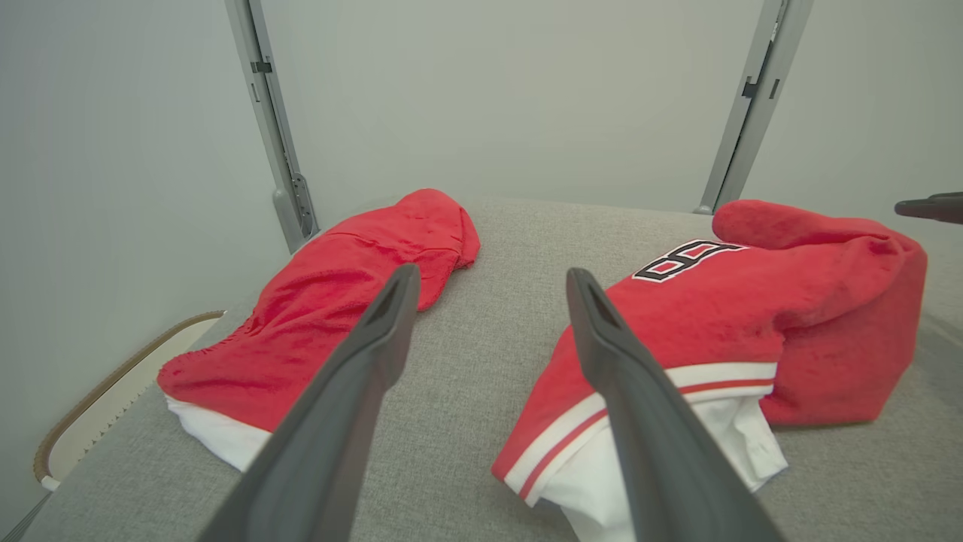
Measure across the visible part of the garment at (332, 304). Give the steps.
Actual size ≈ 26.1 cm
Opposite edges: (188, 432), (452, 199)
Size in pixels = √((452 - 188)² + (432 - 199)²) = 352 px
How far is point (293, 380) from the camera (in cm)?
22.1
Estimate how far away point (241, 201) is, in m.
0.707
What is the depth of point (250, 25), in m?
0.745
